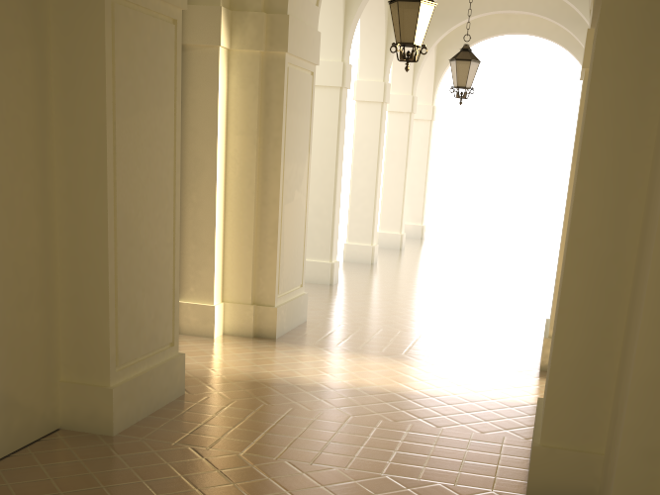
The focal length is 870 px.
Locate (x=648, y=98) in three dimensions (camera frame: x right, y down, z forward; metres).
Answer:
(2.16, -0.99, 6.10)

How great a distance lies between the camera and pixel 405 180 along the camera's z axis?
24.1 metres

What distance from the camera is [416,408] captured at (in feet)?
28.7

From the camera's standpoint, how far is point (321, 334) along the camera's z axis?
12.2m

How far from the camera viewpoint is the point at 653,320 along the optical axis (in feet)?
17.2

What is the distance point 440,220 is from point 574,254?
31.1m

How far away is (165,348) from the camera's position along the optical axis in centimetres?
843

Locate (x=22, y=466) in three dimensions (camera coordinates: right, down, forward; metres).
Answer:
(-2.35, 1.65, 6.50)

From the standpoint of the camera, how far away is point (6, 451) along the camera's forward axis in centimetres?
669

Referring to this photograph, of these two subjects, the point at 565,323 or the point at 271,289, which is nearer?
the point at 565,323

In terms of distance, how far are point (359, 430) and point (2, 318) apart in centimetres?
323

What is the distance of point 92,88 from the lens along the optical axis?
7.12m

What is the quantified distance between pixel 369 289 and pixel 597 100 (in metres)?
10.6

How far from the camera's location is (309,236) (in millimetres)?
16885

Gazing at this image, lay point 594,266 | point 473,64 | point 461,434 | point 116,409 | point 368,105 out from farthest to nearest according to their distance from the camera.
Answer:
point 368,105, point 473,64, point 461,434, point 116,409, point 594,266

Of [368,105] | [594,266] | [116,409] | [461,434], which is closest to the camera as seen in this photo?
[594,266]

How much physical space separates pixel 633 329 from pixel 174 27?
4.89m

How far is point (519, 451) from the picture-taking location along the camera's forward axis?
24.8 feet

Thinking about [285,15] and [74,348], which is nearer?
[74,348]

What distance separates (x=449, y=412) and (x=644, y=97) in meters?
3.80

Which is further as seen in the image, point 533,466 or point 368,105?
point 368,105

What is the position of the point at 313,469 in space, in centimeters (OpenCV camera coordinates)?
(-14, 177, 679)

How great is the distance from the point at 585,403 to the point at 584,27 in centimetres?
1812
